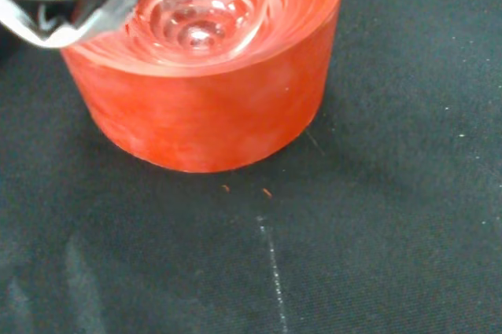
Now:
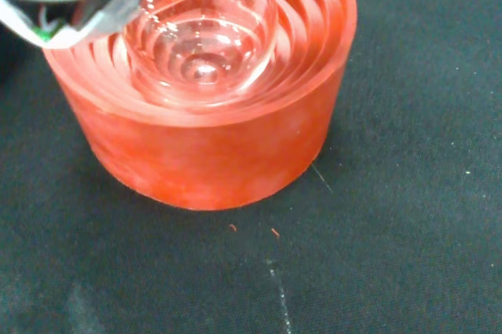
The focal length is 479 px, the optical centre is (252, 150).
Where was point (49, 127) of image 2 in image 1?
[52, 96]
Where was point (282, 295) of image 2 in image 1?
[271, 250]
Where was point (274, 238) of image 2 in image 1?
[265, 198]
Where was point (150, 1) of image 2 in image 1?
out of view
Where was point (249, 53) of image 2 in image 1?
[241, 17]
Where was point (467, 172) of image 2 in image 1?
[461, 135]
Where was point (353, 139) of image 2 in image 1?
[347, 105]
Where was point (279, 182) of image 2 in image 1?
[271, 144]
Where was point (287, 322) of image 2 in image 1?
[276, 274]
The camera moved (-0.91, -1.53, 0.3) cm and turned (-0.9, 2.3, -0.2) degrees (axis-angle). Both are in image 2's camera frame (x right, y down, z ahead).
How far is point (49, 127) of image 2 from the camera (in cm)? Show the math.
Same point in image 1: (52, 96)
Lens distortion: small
With the camera's turn undone = (52, 96) rotated by (0.9, -2.3, 0.2) degrees = (29, 87)
Shift in y = 87 − 127 = -40 px
Pixels from centre = 87 − 150 = -63 px
Depth = (focal length × move down − pixels from centre × move ahead) ÷ shift = (479 × (-1.53) − (-63) × 0.3) ÷ (-40) = (-732.87 − (-18.9)) ÷ (-40) = -713.97 ÷ (-40) = 17.8 cm
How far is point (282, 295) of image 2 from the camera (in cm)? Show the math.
Same point in image 1: (271, 250)
Lens distortion: small
With the camera's turn undone = (271, 250) rotated by (0.9, -2.3, 0.2) degrees = (251, 242)
Shift in y = 242 − 295 = -53 px
Pixels from centre = 242 − 150 = 92 px
Depth = (focal length × move down − pixels from centre × move ahead) ÷ shift = (479 × (-1.53) − 92 × 0.3) ÷ (-53) = (-732.87 − 27.6) ÷ (-53) = -760.47 ÷ (-53) = 14.3 cm
